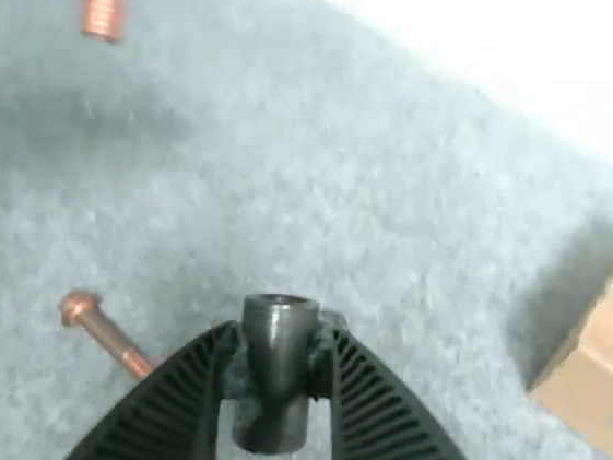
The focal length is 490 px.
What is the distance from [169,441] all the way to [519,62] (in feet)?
1.526

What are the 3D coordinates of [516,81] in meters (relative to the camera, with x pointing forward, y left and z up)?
(0.462, -0.193, 0.137)

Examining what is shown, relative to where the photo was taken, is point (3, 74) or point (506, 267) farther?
point (3, 74)

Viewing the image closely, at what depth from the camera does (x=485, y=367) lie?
0.262 meters

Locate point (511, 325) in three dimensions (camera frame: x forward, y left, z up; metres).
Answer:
(0.285, -0.118, -0.055)

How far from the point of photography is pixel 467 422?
238 mm

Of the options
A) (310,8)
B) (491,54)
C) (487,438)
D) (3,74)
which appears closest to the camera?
(487,438)

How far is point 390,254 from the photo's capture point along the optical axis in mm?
311

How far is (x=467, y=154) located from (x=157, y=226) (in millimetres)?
249

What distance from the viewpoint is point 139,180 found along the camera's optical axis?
12.74 inches

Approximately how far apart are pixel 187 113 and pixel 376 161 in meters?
0.150

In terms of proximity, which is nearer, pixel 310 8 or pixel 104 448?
pixel 104 448

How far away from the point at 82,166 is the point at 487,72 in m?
0.370

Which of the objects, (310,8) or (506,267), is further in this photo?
(310,8)

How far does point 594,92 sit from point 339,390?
1.387ft

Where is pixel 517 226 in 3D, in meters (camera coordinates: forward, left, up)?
(0.348, -0.147, 0.002)

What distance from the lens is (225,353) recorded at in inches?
4.30

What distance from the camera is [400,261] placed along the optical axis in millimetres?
307

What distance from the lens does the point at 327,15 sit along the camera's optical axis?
546 mm

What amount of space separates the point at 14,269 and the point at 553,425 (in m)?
0.289

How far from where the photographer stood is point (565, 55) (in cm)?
42.3

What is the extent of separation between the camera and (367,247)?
31.1 centimetres

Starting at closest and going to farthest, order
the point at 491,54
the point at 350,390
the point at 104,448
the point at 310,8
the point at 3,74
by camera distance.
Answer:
the point at 104,448 < the point at 350,390 < the point at 3,74 < the point at 491,54 < the point at 310,8
